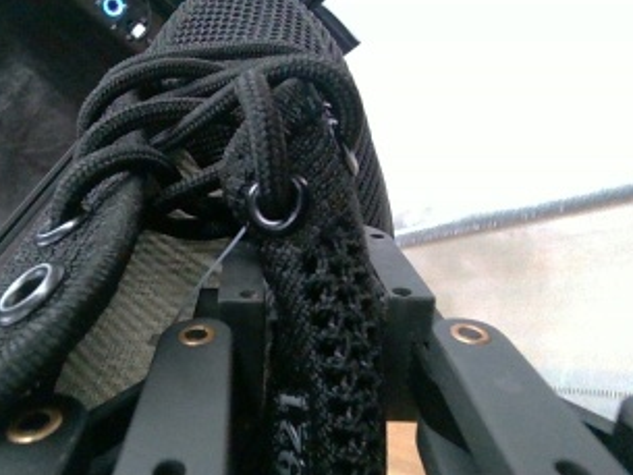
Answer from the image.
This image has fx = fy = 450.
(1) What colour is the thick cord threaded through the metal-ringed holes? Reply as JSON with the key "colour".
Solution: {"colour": "black"}
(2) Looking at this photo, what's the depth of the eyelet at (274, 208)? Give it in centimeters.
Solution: Roughly 7.8 cm
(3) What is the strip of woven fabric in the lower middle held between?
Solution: The two gripper jaws
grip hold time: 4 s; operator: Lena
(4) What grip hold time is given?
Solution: 4 s
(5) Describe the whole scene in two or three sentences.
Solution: A gripper is holding part of a dark, mesh-textured item that looks like a lace-up shoe. Thick cords run through metal-ringed holes and cross over the top. A pale surface with a fringed or frayed-looking edge is on the right, and a small blue light glows in the dark area at the top left.
